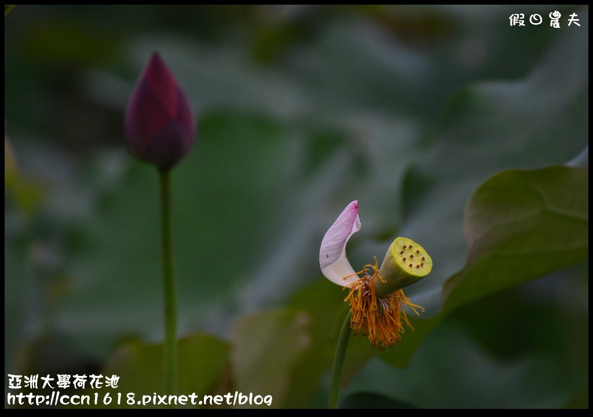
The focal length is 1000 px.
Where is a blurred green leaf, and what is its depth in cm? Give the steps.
Position in the image: (522, 230)
Edge pixels: (445, 304), (588, 172)
Size in the image = √((588 - 445)² + (304 - 172)²) = 195 px
Actual size ≈ 15.8 cm
Depth = focal length × actual size / size in the image = 1000 × 15.8 / 195 = 81.0 cm
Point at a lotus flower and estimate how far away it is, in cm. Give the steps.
Position in the image: (377, 285)
Edge pixels: (339, 216), (401, 337)
Size in the image = √((401 - 339)² + (337 - 216)²) = 136 px
Actual size ≈ 9.3 cm
Depth = focal length × actual size / size in the image = 1000 × 9.3 / 136 = 68.4 cm
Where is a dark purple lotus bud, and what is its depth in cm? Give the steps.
Position in the image: (158, 117)
Edge pixels: (154, 53), (163, 169)
Size in the image = √((163 - 154)² + (169 - 53)²) = 116 px
Actual size ≈ 10.0 cm
Depth = focal length × actual size / size in the image = 1000 × 10.0 / 116 = 86.2 cm
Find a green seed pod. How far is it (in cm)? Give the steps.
Position in the image: (402, 267)
Edge pixels: (376, 293), (421, 247)
Size in the image = √((421 - 376)² + (293 - 247)²) = 64 px
Actual size ≈ 4.4 cm
Depth = focal length × actual size / size in the image = 1000 × 4.4 / 64 = 68.8 cm
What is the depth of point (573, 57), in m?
0.95
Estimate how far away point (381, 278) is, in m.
0.68
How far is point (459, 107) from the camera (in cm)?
100.1
